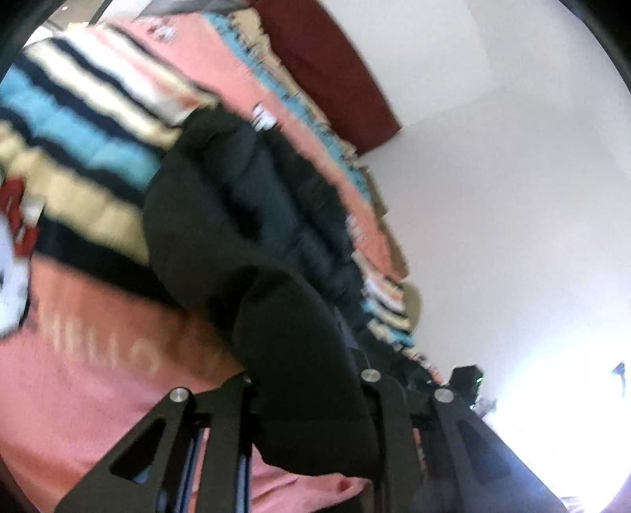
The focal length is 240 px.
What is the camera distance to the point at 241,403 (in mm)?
68

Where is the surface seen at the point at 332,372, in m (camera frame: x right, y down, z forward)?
(0.007, 0.035, 0.075)

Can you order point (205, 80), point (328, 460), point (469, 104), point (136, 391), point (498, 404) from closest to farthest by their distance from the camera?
1. point (328, 460)
2. point (136, 391)
3. point (205, 80)
4. point (498, 404)
5. point (469, 104)

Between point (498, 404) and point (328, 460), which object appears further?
point (498, 404)

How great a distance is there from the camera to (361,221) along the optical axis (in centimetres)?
120.4

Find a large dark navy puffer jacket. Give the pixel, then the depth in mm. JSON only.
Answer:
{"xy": [252, 220], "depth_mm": 277}

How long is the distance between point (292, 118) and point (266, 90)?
0.596 feet

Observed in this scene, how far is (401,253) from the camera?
1316 mm

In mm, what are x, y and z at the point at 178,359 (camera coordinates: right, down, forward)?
(-123, 85, 185)

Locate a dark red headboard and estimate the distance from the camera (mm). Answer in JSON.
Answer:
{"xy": [331, 75], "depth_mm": 1272}

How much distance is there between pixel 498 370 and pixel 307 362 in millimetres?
1156

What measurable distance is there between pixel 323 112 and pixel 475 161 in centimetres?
111.9

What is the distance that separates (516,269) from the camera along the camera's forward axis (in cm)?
88.5

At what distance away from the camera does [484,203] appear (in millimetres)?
1103

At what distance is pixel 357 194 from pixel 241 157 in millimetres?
1215

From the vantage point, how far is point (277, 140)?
14.02 inches

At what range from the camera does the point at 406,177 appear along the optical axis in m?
1.52

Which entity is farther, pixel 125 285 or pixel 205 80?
pixel 205 80

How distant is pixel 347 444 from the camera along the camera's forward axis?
0.06 meters
